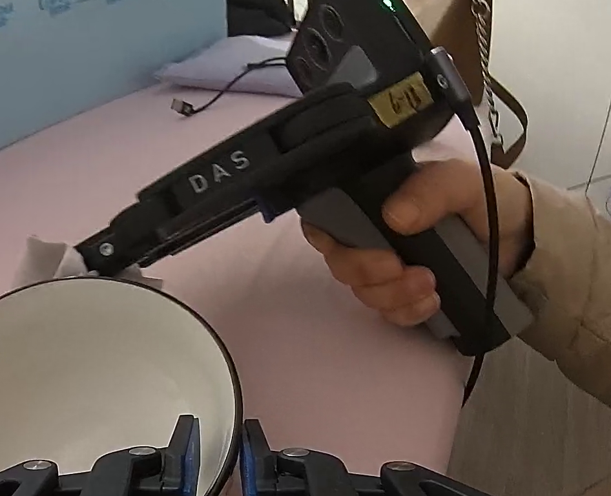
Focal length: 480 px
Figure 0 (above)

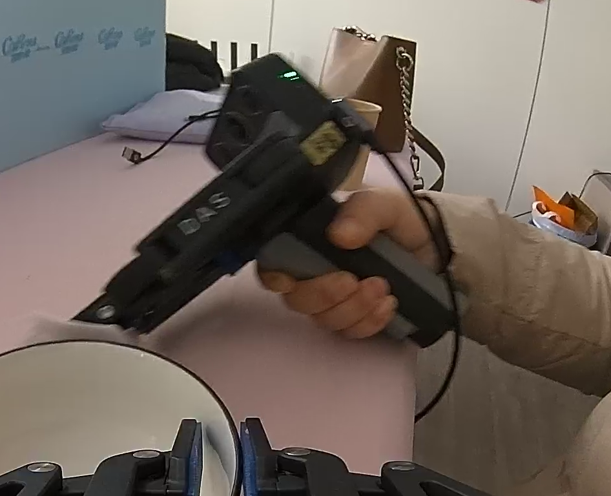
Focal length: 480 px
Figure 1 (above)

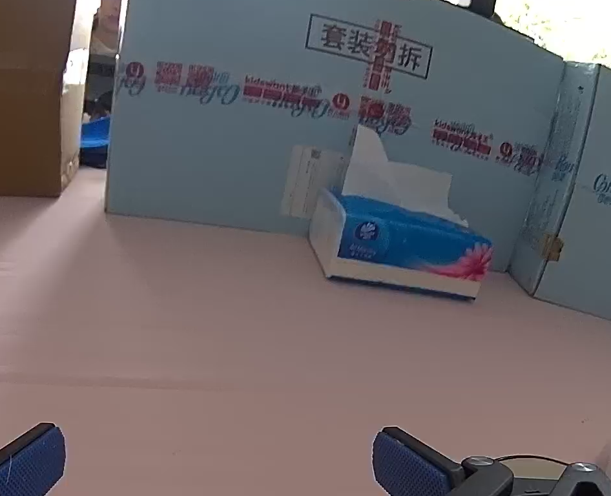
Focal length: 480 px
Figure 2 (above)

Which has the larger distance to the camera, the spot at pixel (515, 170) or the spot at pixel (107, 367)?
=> spot at pixel (515, 170)
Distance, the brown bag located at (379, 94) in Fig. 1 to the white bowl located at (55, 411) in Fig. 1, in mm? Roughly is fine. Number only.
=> 655
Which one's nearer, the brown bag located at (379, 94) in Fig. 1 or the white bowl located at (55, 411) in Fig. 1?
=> white bowl
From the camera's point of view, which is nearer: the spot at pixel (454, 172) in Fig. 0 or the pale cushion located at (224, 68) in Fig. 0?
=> spot at pixel (454, 172) in Fig. 0
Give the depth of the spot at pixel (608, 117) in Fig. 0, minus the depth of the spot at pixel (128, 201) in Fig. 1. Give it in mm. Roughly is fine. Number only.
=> 1317
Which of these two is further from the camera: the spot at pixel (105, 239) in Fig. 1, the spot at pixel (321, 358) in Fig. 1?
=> spot at pixel (105, 239) in Fig. 1
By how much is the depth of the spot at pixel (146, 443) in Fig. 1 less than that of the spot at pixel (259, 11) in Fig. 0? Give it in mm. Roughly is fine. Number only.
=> 829
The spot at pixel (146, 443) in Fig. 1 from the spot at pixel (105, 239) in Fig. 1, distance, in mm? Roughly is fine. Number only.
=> 251
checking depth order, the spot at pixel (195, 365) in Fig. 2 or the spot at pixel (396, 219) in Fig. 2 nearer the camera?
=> spot at pixel (195, 365) in Fig. 2
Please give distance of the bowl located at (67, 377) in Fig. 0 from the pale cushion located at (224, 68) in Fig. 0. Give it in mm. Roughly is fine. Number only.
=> 526
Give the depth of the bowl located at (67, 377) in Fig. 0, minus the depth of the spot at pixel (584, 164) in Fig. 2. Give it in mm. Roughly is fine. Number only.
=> -314
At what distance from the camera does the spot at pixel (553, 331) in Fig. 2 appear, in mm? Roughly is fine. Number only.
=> 452
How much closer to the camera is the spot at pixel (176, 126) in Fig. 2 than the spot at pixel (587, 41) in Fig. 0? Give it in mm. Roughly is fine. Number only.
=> 1193
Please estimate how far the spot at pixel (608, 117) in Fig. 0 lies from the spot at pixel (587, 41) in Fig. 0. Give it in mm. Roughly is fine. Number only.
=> 336
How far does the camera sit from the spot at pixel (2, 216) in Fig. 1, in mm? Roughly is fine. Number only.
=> 387
